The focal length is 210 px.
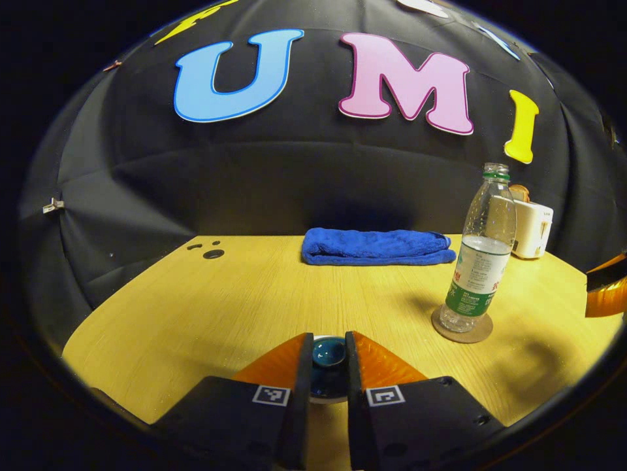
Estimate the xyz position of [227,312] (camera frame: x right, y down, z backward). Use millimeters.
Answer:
(-130, 128, -278)

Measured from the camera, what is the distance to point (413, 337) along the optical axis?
0.211m

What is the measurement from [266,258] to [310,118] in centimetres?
37.2

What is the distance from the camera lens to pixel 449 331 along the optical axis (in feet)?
0.666

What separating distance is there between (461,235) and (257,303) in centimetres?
61.0

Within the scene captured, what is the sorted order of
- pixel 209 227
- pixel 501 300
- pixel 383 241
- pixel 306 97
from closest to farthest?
pixel 501 300 < pixel 306 97 < pixel 383 241 < pixel 209 227

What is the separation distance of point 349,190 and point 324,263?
213mm

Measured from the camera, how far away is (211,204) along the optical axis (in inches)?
21.06

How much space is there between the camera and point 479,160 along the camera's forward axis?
41.6 centimetres

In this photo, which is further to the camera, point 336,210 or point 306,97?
point 336,210

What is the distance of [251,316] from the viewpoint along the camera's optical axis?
27.3cm

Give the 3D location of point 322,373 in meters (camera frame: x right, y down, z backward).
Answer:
(0.004, 0.090, -0.098)

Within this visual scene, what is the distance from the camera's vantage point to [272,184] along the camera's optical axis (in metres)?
0.500

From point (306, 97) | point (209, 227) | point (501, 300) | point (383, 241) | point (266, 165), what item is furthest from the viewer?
point (209, 227)

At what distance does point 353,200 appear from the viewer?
1.699ft

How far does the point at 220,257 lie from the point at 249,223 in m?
0.143

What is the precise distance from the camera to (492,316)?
208 mm

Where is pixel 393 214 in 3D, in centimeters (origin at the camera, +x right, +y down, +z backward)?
(21.1, -6.5, -53.1)

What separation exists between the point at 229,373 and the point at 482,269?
0.294m

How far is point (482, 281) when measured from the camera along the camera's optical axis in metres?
0.166

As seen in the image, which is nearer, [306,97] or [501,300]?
[501,300]

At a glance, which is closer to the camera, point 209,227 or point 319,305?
point 319,305

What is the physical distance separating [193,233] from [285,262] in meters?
0.361
